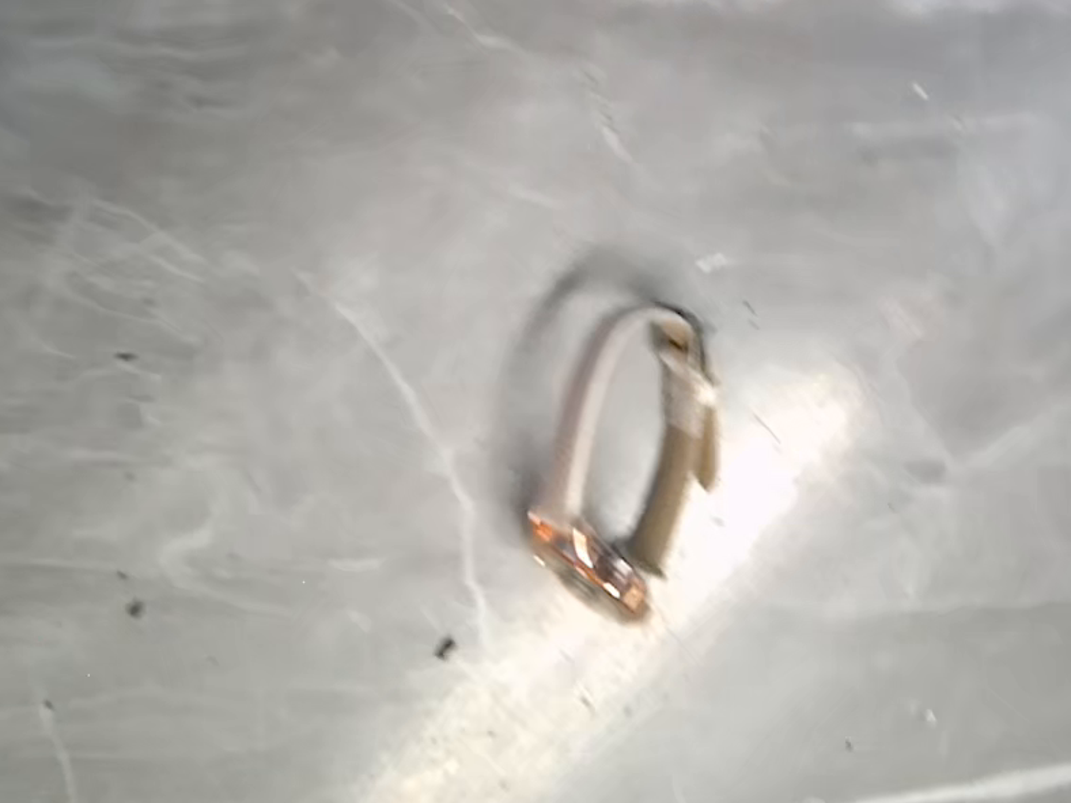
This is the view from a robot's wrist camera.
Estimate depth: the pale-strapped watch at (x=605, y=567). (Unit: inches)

8.5

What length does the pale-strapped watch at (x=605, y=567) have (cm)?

6.8

